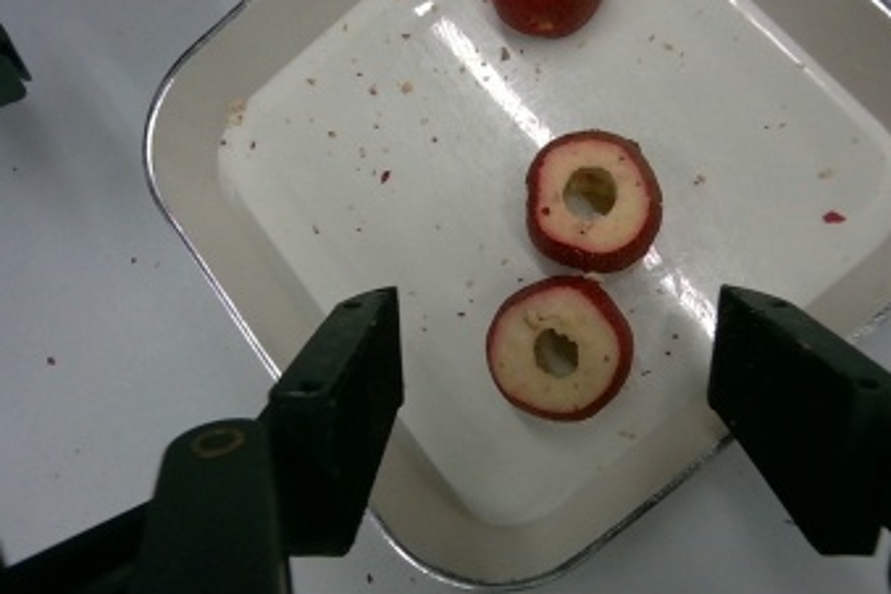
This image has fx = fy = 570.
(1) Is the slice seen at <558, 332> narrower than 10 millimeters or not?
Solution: no
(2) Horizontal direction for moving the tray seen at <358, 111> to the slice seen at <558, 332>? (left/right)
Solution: right
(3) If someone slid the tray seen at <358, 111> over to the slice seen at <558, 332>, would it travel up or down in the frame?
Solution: down
